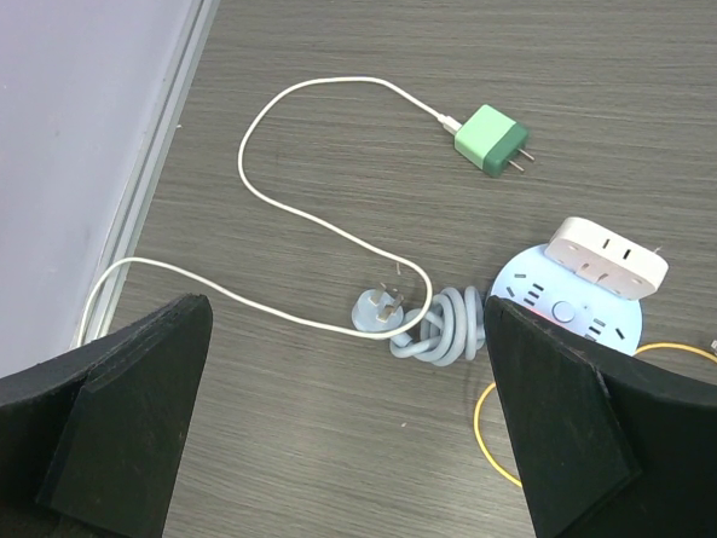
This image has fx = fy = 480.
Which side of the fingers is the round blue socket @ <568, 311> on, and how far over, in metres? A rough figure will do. Right by 0.15 metres.
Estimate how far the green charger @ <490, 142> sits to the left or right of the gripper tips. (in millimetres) Right by 108 millimetres.
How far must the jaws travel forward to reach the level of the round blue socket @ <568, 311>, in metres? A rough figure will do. 0.09 metres.
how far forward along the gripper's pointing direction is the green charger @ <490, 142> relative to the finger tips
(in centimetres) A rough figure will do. 22 centimetres.
